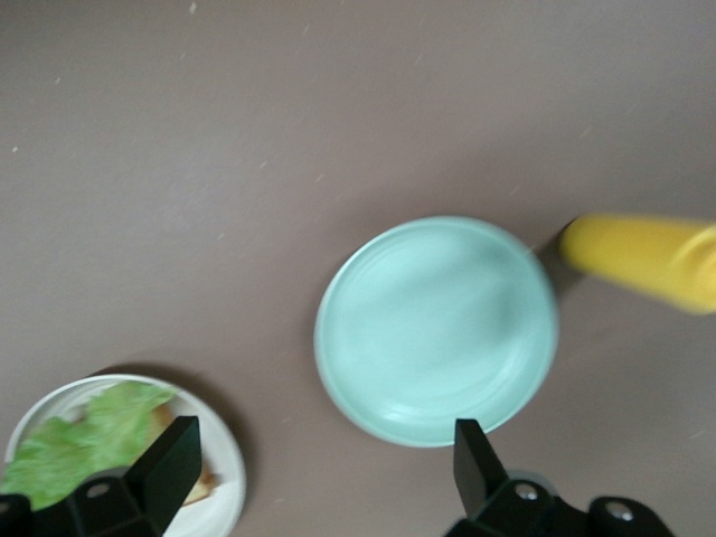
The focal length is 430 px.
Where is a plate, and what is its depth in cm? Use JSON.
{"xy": [436, 321], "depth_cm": 37.8}
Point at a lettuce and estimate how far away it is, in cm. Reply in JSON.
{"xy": [63, 452], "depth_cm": 35.1}
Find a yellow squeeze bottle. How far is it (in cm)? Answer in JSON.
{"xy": [662, 257], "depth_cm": 25.0}
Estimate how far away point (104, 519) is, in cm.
9.4
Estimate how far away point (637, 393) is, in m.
0.405
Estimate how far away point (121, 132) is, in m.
0.346
